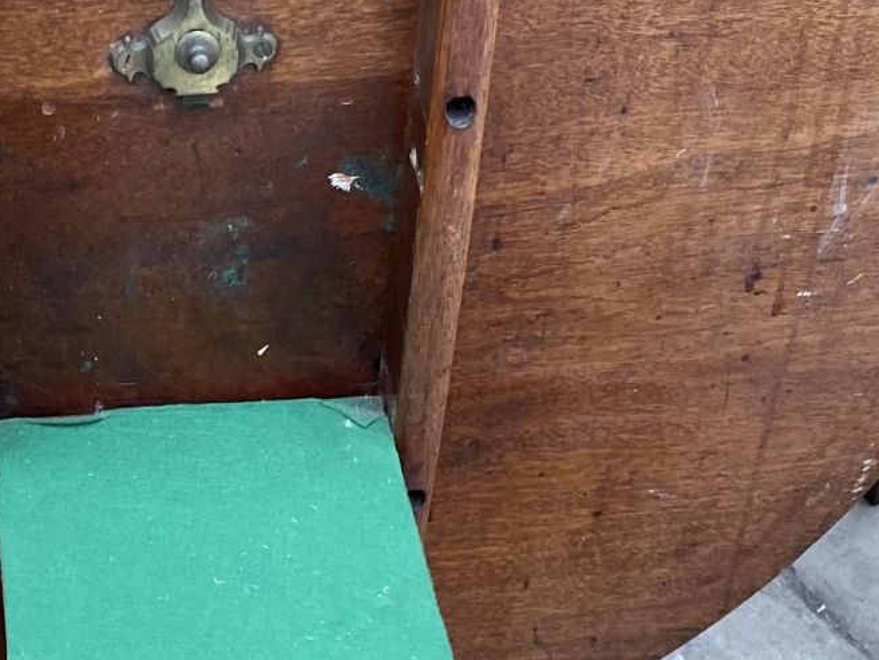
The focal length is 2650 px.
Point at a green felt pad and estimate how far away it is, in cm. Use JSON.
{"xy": [212, 561], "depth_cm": 129.9}
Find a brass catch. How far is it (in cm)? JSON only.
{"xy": [190, 16], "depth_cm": 123.0}
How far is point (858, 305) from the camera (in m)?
1.376
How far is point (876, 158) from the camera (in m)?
1.316
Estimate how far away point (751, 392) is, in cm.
140.7
